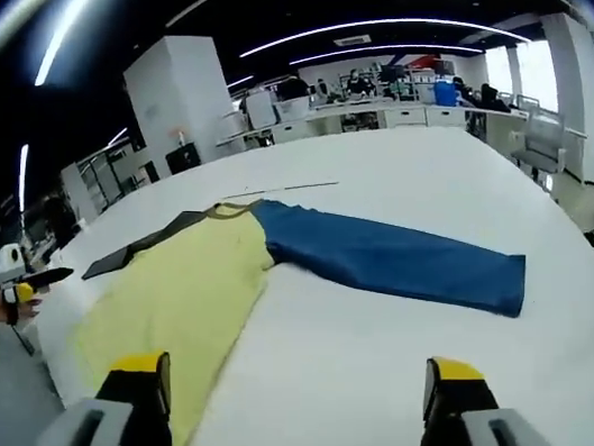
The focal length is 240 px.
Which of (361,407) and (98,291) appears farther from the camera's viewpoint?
(98,291)

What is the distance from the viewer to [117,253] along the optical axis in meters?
0.497

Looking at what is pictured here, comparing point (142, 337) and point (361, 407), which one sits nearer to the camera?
point (361, 407)

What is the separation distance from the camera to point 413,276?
207mm

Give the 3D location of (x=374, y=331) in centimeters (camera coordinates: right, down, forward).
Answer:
(6.4, 8.7, 17.1)

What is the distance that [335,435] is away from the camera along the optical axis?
0.105 meters

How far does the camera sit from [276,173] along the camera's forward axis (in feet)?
2.107

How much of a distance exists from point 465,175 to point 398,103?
94.88 inches

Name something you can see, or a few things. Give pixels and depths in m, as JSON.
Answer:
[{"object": "blue sleeve", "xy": [389, 264], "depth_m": 0.231}, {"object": "wide white worktop", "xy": [394, 342], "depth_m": 0.156}]

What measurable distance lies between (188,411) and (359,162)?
578 mm

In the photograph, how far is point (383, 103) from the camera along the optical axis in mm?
2435

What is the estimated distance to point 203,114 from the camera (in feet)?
8.726

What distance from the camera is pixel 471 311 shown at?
152 millimetres

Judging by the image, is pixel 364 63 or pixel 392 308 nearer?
pixel 392 308

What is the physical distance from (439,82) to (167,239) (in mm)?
2643

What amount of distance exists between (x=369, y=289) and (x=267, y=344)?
4.26 inches

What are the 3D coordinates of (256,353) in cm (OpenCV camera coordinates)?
(-3.5, 11.1, 18.0)

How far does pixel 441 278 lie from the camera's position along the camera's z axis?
0.194m
